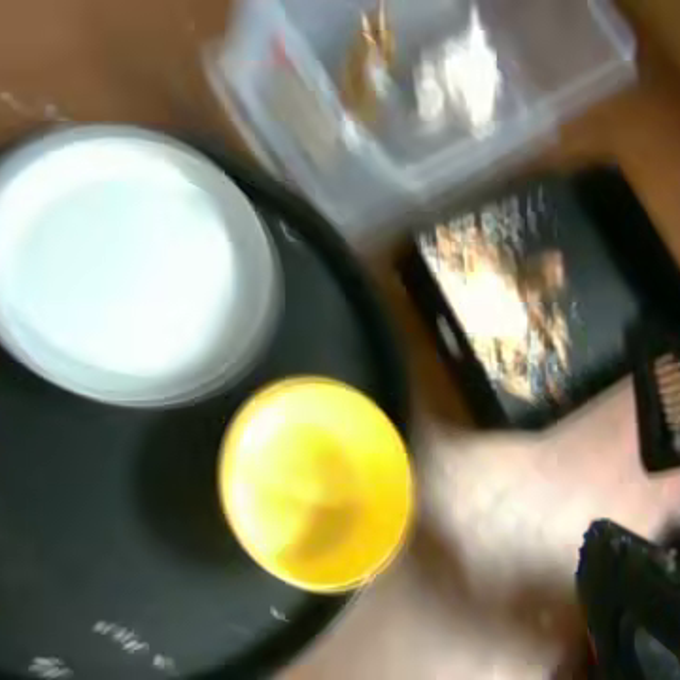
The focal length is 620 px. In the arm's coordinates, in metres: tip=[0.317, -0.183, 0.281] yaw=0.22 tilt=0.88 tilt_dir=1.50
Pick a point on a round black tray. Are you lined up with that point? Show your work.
Round black tray: at (127, 595)
Spot straight below the gripper: (116, 576)
Offset right in the picture ~ 0.007 m
Offset up in the picture ~ -0.010 m
Picture right, in the arm's axes = (cos(yaw), sin(yaw)) = (cos(0.22), sin(0.22)) = (0.976, 0.218)
Picture up, in the arm's axes = (-sin(yaw), cos(yaw)) = (-0.218, 0.976)
Move = offset right * picture right + offset up * picture up = 0.007 * (0.976, 0.218) + (-0.010) * (-0.218, 0.976) = (0.009, -0.008) m
New position = tip + move = (0.317, -0.183) + (0.009, -0.008) = (0.326, -0.191) m
Length of the move = sqrt(0.009**2 + (-0.008)**2) = 0.012 m
Lined up (within 0.02 m)? 0.012 < 0.02, so yes
